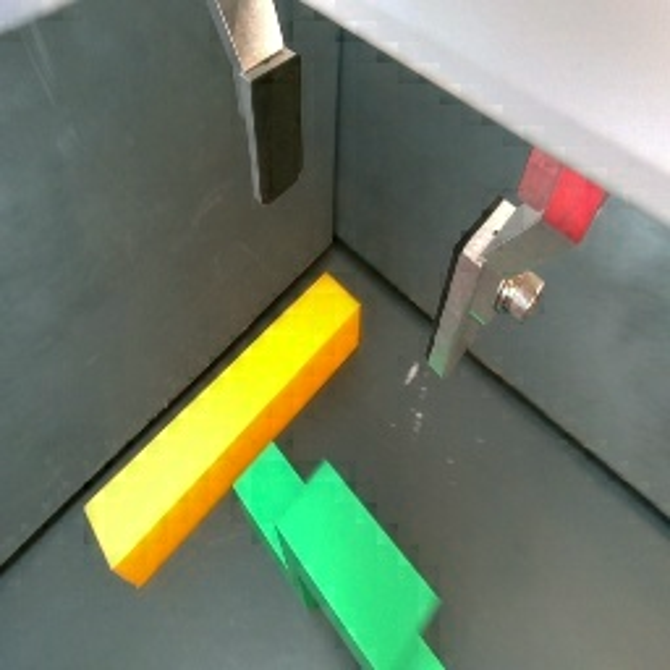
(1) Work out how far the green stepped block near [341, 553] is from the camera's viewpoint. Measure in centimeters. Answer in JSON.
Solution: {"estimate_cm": 16.2}
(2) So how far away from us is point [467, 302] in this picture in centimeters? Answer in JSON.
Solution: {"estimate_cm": 11.4}
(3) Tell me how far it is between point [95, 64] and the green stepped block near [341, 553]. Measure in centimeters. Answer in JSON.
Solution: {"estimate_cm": 27.4}
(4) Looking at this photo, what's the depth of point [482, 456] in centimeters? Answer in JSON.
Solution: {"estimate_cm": 28.5}
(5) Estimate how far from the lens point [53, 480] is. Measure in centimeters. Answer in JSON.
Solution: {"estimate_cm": 26.7}
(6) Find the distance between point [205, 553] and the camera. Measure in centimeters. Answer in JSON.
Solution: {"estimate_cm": 26.1}
